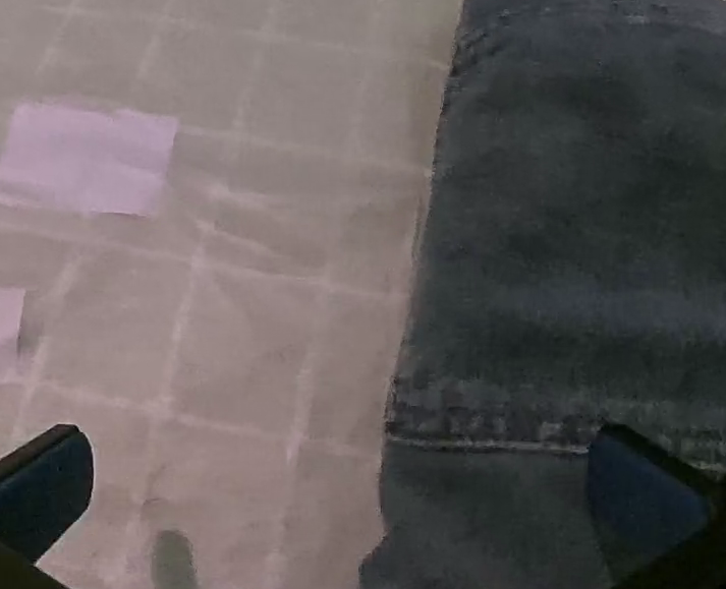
Query: Depth estimate for the spot at pixel (289,81), please. Roughly is fine.
Result: I'd say 10 inches.
Query: Say how far the spot at pixel (506,360) is from the spot at pixel (242,221). Roughly is fine.
Result: Estimated: 4 inches.
Query: What distance separates the spot at pixel (176,518) from the camera? Roughly is fine.
Result: Close to 7 inches.
Query: In this image, which is closer: the spot at pixel (242,221) or the spot at pixel (506,360)?
Result: The spot at pixel (506,360) sits closer.
Query: Find the real distance, not the image one, between the spot at pixel (149,506) and the spot at pixel (484,181). Roughly is fine.
Result: The distance is about 5 inches.
Query: What distance is the spot at pixel (149,506) from the camera at? Roughly is fine.
Result: I'd estimate 7 inches.
Query: How far would I have to move to get from the spot at pixel (289,81) to the spot at pixel (176,518) in a straight line? Roughly is fine.
Result: They're about 6 inches apart.
